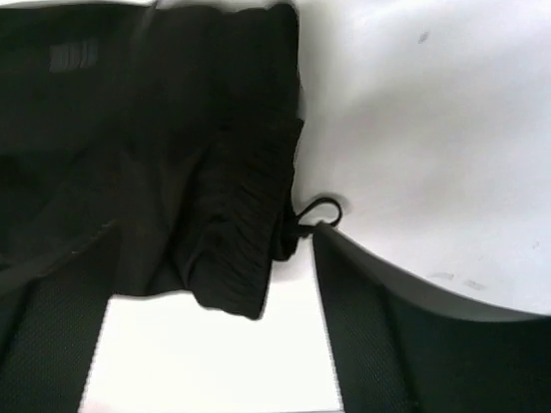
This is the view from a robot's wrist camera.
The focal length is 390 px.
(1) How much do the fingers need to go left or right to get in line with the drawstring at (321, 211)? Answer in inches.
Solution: Right: 2.7 inches
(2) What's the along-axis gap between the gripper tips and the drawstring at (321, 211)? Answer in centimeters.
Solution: 7.5 centimeters
